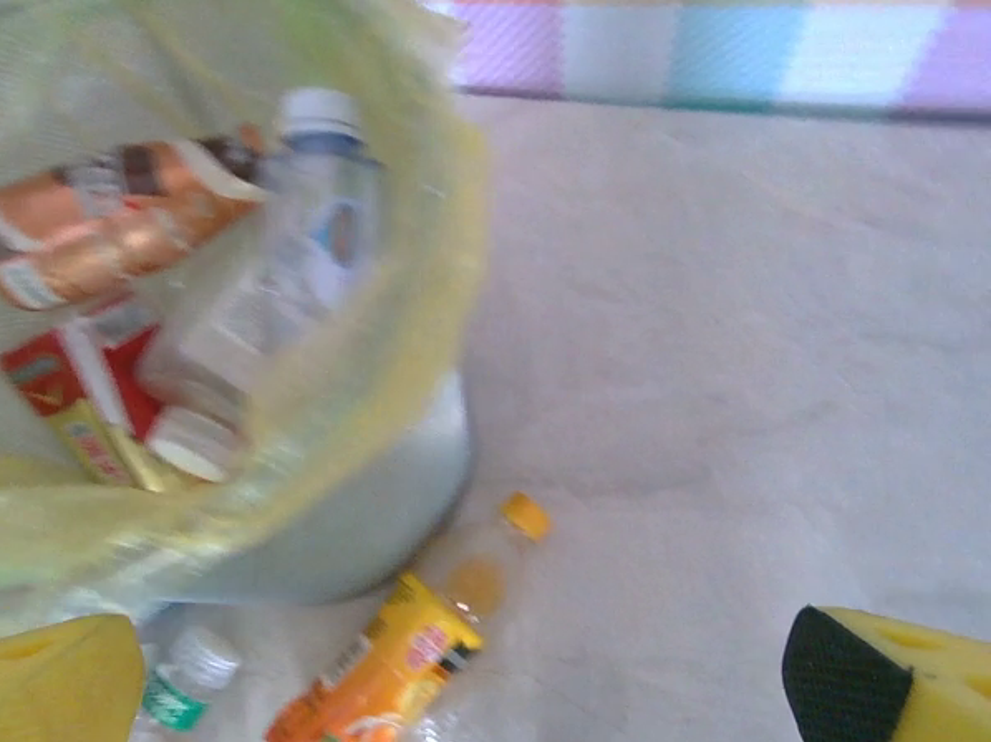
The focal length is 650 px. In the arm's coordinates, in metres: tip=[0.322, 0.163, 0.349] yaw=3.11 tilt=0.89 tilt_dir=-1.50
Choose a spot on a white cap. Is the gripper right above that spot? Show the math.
White cap: pixel (193, 443)
Going straight down, the gripper lands at: (529, 679)
Offset right in the image: about -0.147 m
Offset up in the image: about 0.100 m
Image right, in the arm's axes = (cos(yaw), sin(yaw)) = (cos(3.11), sin(3.11)) = (-1.000, 0.032)
Image up, in the arm's axes = (-sin(yaw), cos(yaw)) = (-0.032, -1.000)
Move = offset right * image right + offset up * image up = -0.147 * (-1.000, 0.032) + 0.100 * (-0.032, -1.000) = (0.144, -0.105) m
Goal = tip + move = (0.322, 0.163) + (0.144, -0.105) = (0.466, 0.058) m
Length of the move = sqrt(0.144^2 + (-0.105)^2) = 0.178 m
Lined up (within 0.02 m)? 0.178 >= 0.02, so no
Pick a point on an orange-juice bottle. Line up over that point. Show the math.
Orange-juice bottle: pixel (333, 737)
Going straight down, the gripper lands at: (529, 679)
Offset right in the image: about -0.103 m
Offset up in the image: about -0.029 m
Image right, in the arm's axes = (cos(yaw), sin(yaw)) = (cos(3.11), sin(3.11)) = (-1.000, 0.032)
Image up, in the arm's axes = (-sin(yaw), cos(yaw)) = (-0.032, -1.000)
Move = offset right * image right + offset up * image up = -0.103 * (-1.000, 0.032) + (-0.029) * (-0.032, -1.000) = (0.104, 0.026) m
Goal = tip + move = (0.322, 0.163) + (0.104, 0.026) = (0.426, 0.189) m
Length of the move = sqrt(0.104^2 + 0.026^2) = 0.107 m
Lined up to begin with (within 0.02 m)? 0.107 >= 0.02, so no
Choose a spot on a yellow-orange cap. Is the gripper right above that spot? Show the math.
Yellow-orange cap: pixel (524, 514)
Going straight down, the gripper lands at: (529, 679)
Offset right in the image: about 0.002 m
Offset up in the image: about 0.091 m
Image right, in the arm's axes = (cos(yaw), sin(yaw)) = (cos(3.11), sin(3.11)) = (-1.000, 0.032)
Image up, in the arm's axes = (-sin(yaw), cos(yaw)) = (-0.032, -1.000)
Move = offset right * image right + offset up * image up = 0.002 * (-1.000, 0.032) + 0.091 * (-0.032, -1.000) = (-0.005, -0.091) m
Goal = tip + move = (0.322, 0.163) + (-0.005, -0.091) = (0.317, 0.072) m
Length of the move = sqrt((-0.005)^2 + (-0.091)^2) = 0.091 m
Lined up (within 0.02 m)? 0.091 >= 0.02, so no
